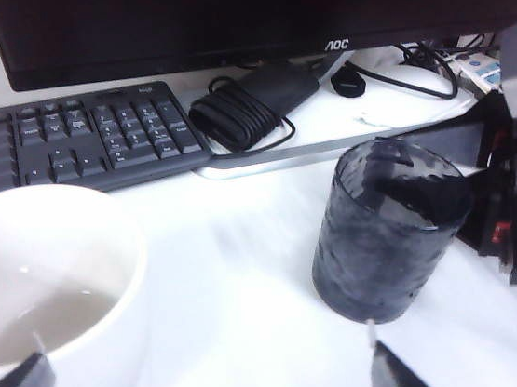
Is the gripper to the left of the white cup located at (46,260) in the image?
No.

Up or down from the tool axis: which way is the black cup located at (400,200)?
The gripper should go down.

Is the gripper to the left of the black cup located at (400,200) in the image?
Yes.

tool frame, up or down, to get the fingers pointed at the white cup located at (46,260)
Move the gripper down.

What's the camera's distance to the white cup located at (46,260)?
20.3 centimetres, roughly.

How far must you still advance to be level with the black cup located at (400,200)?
Approx. 14.9 centimetres.

